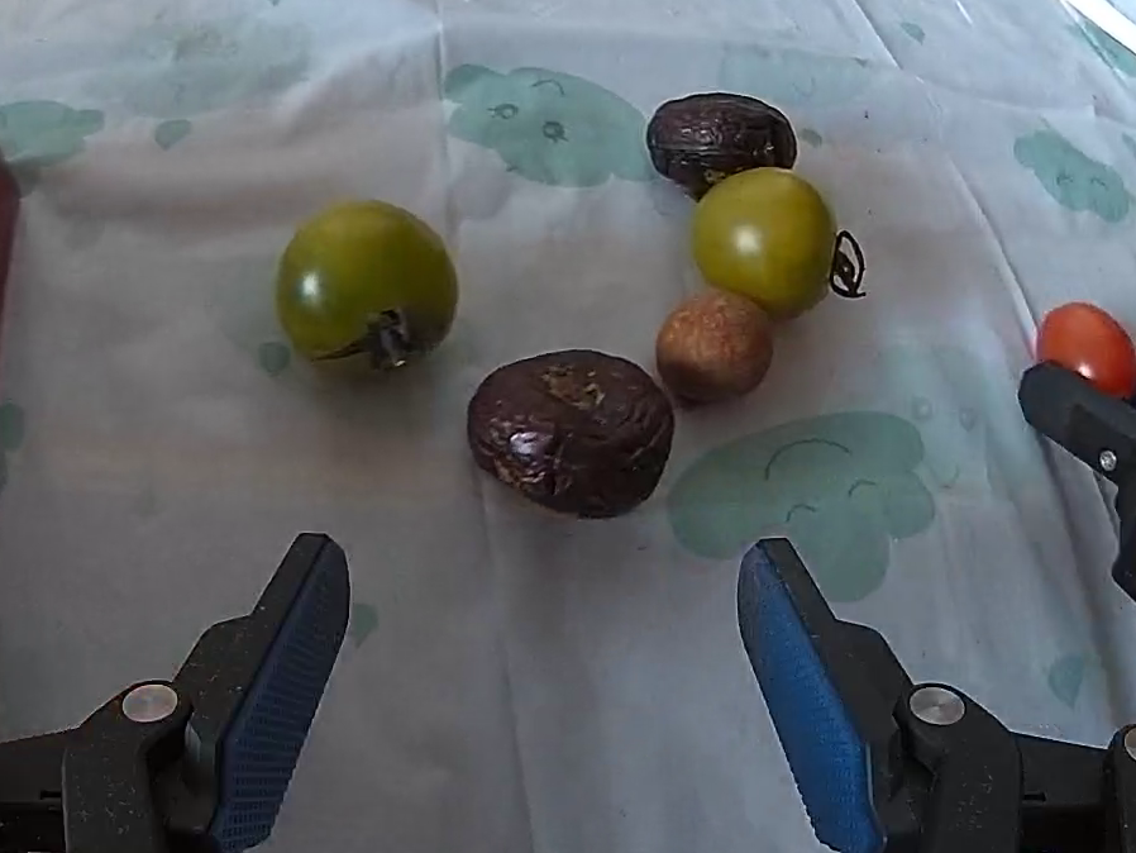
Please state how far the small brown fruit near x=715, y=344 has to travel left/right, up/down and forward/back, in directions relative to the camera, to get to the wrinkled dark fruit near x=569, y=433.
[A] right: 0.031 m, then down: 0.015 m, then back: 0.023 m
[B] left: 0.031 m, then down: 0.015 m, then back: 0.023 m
[B]
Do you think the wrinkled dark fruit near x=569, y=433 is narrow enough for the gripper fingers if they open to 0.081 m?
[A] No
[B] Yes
[B]
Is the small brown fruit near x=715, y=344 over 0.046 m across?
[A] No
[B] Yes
[A]
